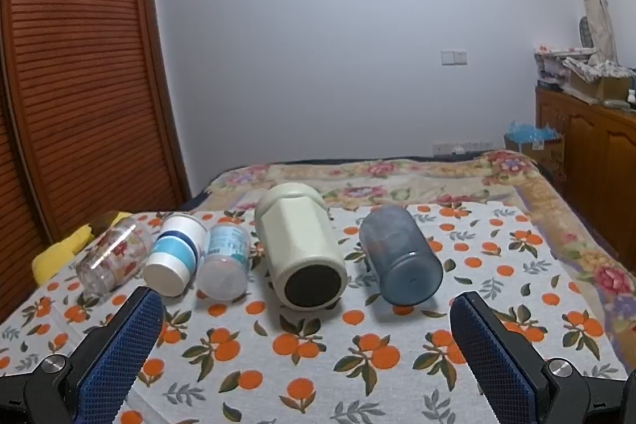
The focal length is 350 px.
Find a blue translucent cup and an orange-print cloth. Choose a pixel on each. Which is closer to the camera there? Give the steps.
Blue translucent cup: pixel (399, 254), depth ~ 30.7 cm
Orange-print cloth: pixel (316, 382), depth ~ 24.8 cm
Compare the depths: 24.8 < 30.7
Answer: orange-print cloth
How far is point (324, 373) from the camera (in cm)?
25.7
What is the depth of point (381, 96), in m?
2.169
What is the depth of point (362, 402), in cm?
22.4
